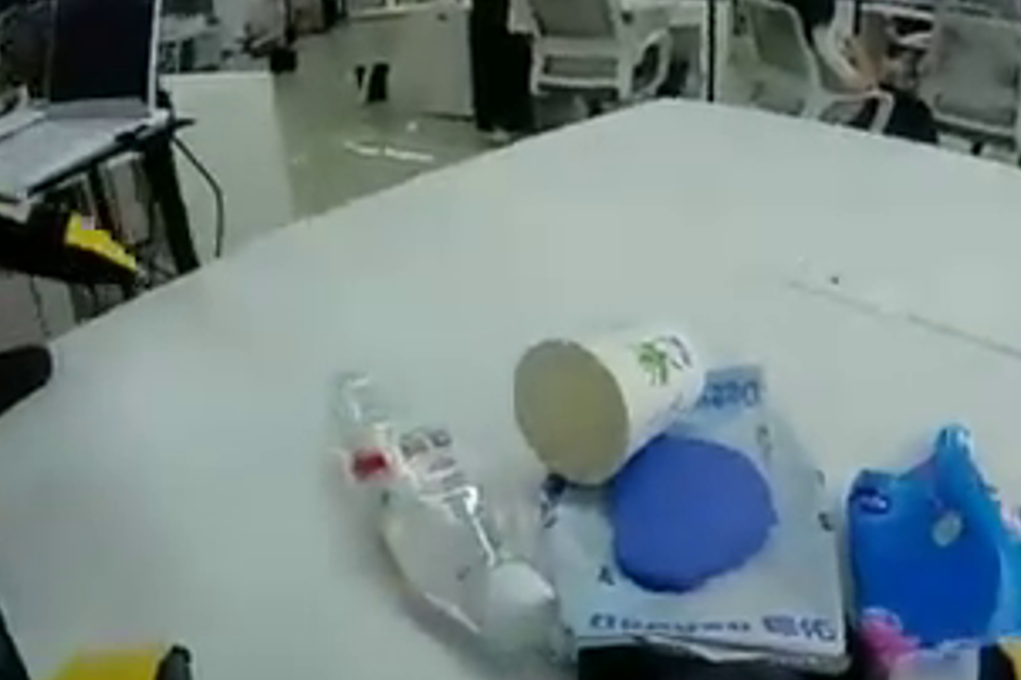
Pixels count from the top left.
Which edge of the image, left or right, should be trimmed inward to remove the blue tissue packet @ (948, 559) while keeping the paper cup @ (613, 400)? -> right
Explaining to a person looking back at the camera: is the blue tissue packet @ (948, 559) on their right or left relative to the white-and-blue pack @ (704, 542)? -> left
